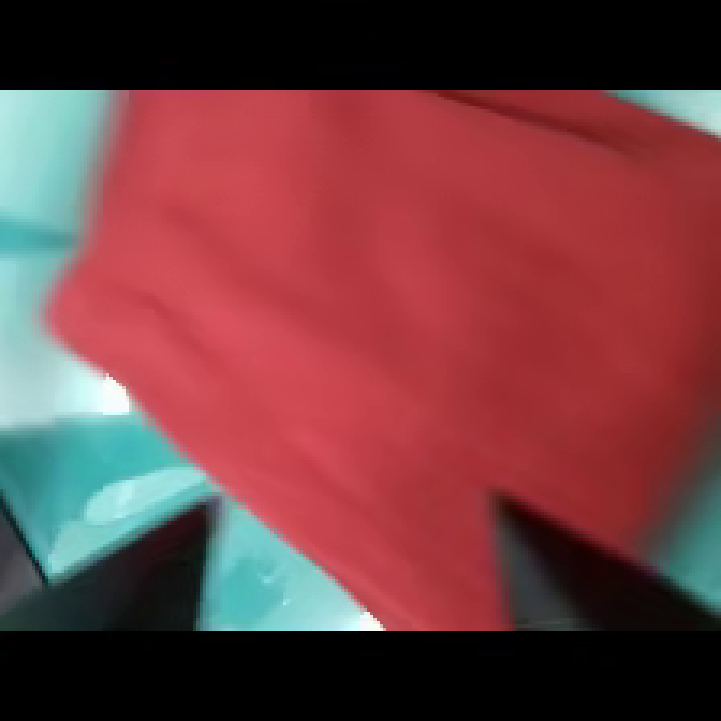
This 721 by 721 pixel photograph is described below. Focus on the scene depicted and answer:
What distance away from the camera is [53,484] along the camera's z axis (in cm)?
50.5

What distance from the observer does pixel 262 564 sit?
358mm

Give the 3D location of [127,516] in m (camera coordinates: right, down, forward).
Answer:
(-0.112, 0.070, 0.445)

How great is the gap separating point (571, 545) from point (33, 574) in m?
0.484

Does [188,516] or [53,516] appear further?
[53,516]

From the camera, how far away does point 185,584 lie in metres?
0.136

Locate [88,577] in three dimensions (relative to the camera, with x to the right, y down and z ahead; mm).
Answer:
(-36, 29, 120)

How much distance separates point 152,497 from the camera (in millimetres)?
422

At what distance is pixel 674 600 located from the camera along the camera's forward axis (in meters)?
0.116

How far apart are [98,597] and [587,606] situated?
77 millimetres

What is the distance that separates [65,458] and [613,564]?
0.418m

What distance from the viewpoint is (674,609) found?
0.370 ft

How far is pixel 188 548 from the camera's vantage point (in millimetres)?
136

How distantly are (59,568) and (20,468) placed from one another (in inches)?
3.10

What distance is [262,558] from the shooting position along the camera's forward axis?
0.358 metres

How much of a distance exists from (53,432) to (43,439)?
0.017 metres

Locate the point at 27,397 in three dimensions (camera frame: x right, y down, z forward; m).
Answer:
(-0.198, -0.002, 0.511)

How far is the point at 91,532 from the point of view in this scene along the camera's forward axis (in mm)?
479

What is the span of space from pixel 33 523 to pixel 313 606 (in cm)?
28.5
